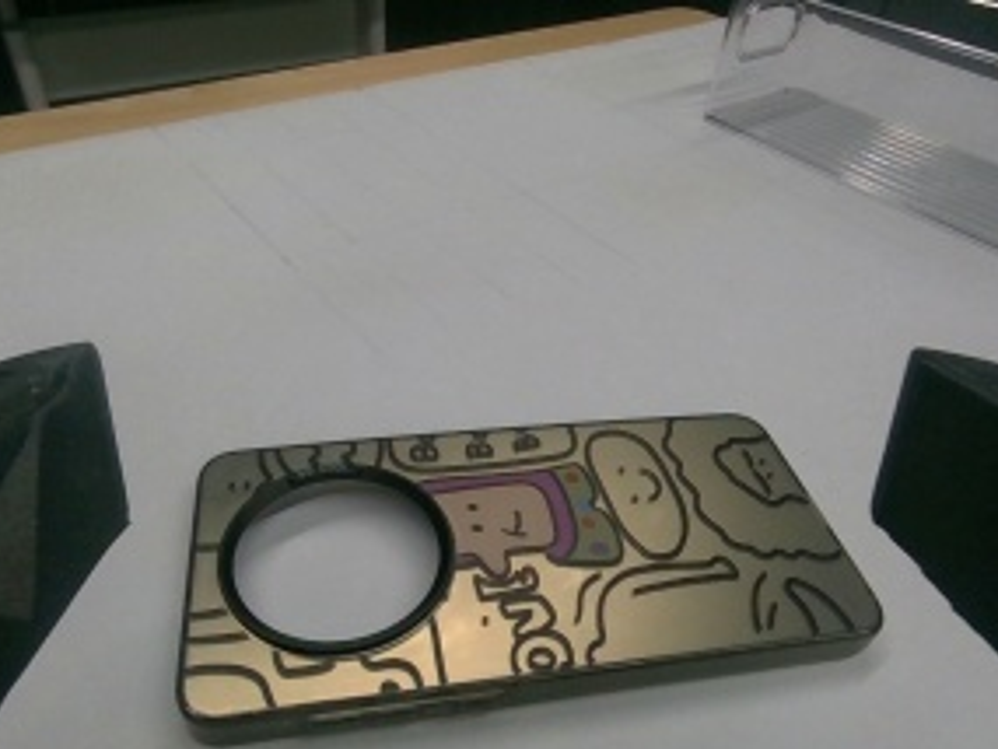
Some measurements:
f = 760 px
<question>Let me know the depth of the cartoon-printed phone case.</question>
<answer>190 millimeters</answer>
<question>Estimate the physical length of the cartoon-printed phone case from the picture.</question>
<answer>164 millimeters</answer>
